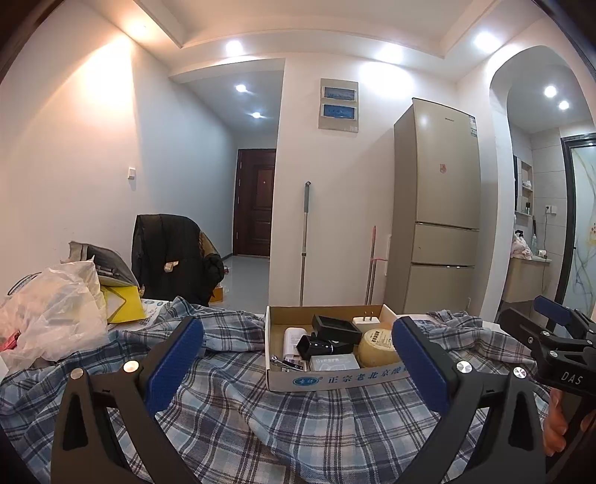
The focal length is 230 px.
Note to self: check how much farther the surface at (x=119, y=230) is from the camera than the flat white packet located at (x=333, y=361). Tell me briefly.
1.2 m more distance.
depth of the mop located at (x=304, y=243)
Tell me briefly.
Looks like 1.7 m.
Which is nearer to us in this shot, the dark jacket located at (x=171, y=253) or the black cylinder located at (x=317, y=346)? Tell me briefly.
The black cylinder is closest.
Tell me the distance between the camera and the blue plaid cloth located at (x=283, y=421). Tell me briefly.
About 0.2 m from the camera.
